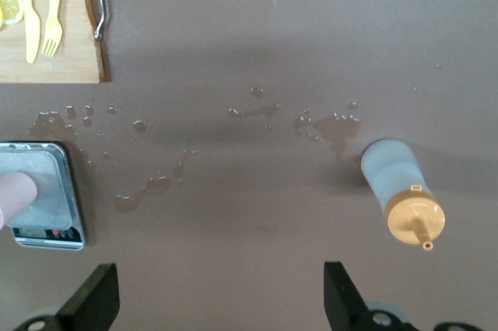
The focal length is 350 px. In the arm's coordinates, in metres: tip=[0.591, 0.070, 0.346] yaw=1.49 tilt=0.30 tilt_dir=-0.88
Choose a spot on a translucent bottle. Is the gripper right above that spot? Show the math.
Translucent bottle: at (414, 214)
Spot straight below the gripper: (289, 104)
Offset right in the picture ≈ 0.139 m
Offset up in the picture ≈ -0.069 m
Picture right, in the arm's axes = (cos(yaw), sin(yaw)) = (cos(1.49), sin(1.49)) = (0.081, 0.997)
Picture up, in the arm's axes = (-sin(yaw), cos(yaw)) = (-0.997, 0.081)
Move = offset right · picture right + offset up · picture up = 0.139 · (0.081, 0.997) + (-0.069) · (-0.997, 0.081) = (0.080, 0.133) m
Goal = tip + move = (0.591, 0.070) + (0.080, 0.133) = (0.671, 0.203) m
Length of the move = √(0.080² + 0.133²) = 0.155 m
Lined up (within 0.02 m)? 0.155 ≥ 0.02, so no
